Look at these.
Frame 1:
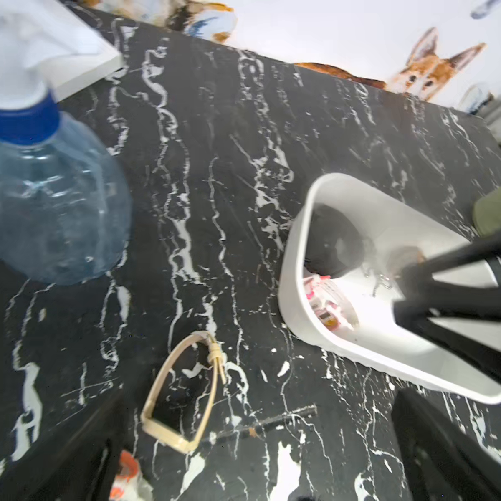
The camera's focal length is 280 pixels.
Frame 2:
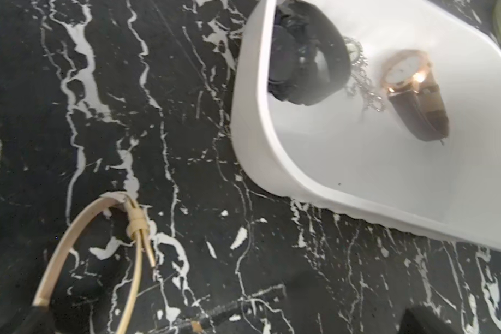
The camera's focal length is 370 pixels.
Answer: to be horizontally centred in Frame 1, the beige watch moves right.
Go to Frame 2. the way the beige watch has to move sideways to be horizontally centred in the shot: left.
